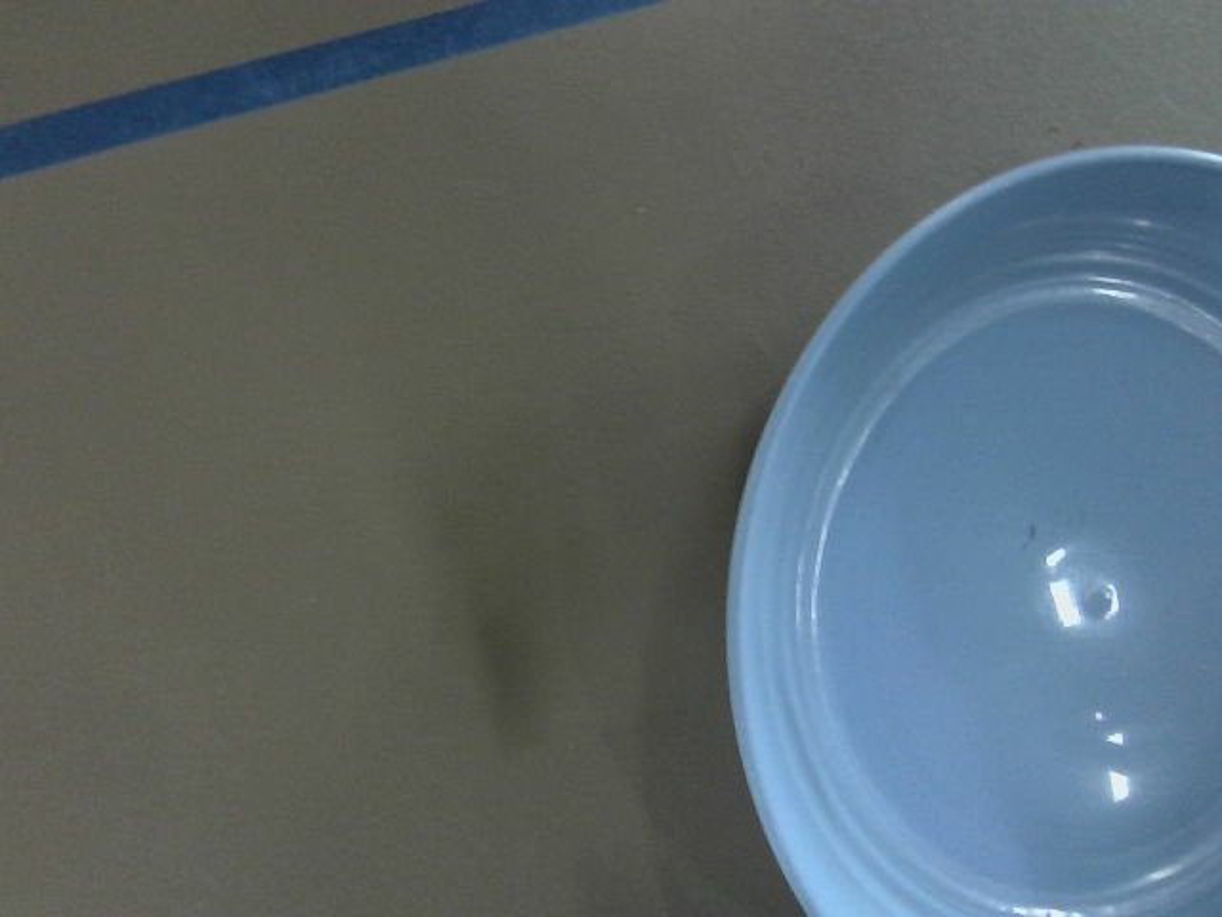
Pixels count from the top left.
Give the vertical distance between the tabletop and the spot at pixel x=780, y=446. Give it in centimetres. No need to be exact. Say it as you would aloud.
two centimetres
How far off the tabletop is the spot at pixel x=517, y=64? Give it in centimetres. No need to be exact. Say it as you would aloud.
zero centimetres
